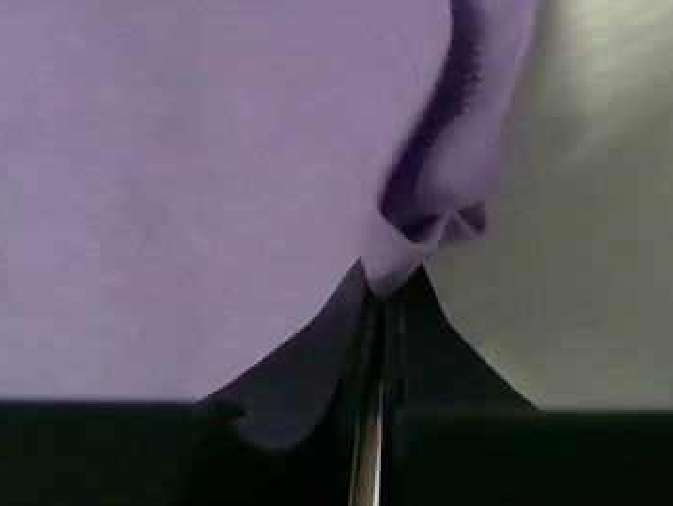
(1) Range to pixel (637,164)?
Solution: 13.4 cm
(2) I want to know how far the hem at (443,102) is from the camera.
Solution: 14.0 cm
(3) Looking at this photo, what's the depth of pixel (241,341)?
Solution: 19.0 cm
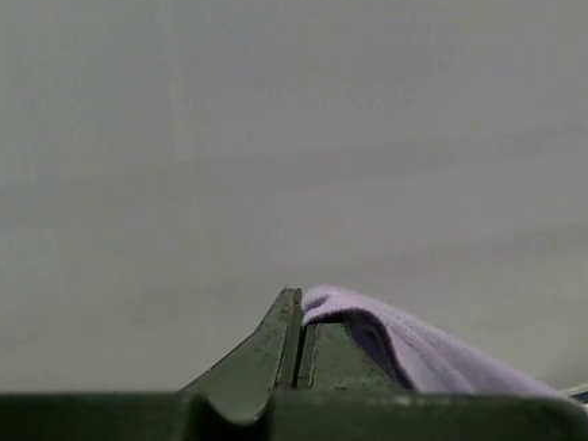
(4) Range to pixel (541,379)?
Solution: 104.5 cm
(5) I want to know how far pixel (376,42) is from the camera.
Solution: 73.1 cm
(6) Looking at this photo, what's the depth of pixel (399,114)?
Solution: 77.5 cm
